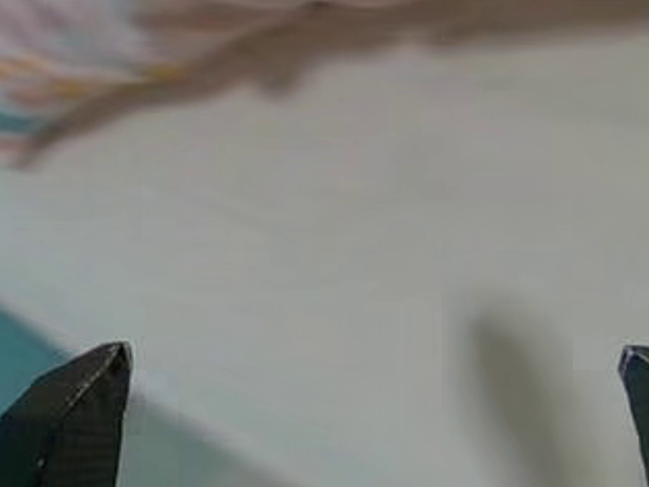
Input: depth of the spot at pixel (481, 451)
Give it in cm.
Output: Approximately 19.4 cm
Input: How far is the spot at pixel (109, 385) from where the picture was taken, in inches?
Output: Approximately 4.1 in
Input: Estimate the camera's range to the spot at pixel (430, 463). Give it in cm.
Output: Approximately 20.4 cm
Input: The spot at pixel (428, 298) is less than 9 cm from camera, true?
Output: No
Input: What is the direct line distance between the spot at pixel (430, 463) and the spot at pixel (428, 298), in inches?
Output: Approximately 1.6 in
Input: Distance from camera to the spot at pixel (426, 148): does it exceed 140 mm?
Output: Yes
